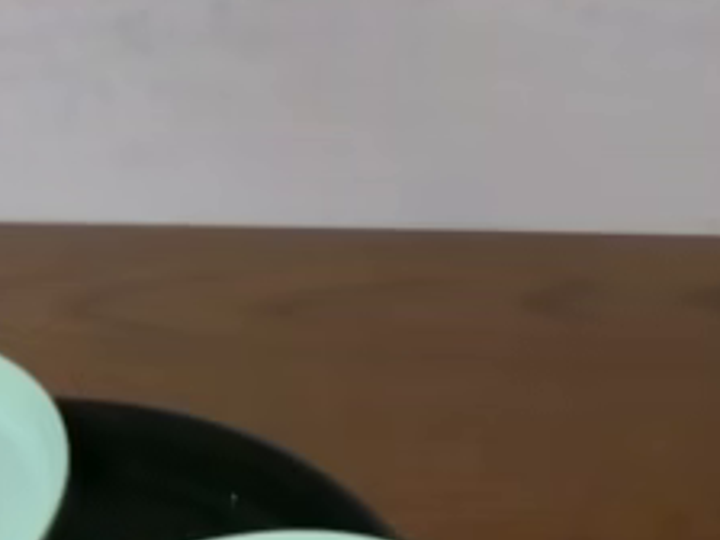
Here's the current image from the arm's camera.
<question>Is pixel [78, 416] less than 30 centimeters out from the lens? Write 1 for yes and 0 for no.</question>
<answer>0</answer>
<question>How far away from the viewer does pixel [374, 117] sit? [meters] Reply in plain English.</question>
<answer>The depth of pixel [374, 117] is 0.590 meters.</answer>
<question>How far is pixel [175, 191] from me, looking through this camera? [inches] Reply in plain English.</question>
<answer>Relative to the camera, pixel [175, 191] sits at a depth of 24.7 inches.</answer>
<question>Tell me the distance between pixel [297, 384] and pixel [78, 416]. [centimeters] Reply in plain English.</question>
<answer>The real-world distance between pixel [297, 384] and pixel [78, 416] is approximately 9.6 centimeters.</answer>
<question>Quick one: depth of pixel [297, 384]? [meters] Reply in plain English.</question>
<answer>Pixel [297, 384] has a depth from the camera of 0.470 meters.</answer>
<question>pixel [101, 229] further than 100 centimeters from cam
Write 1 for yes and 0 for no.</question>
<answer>0</answer>
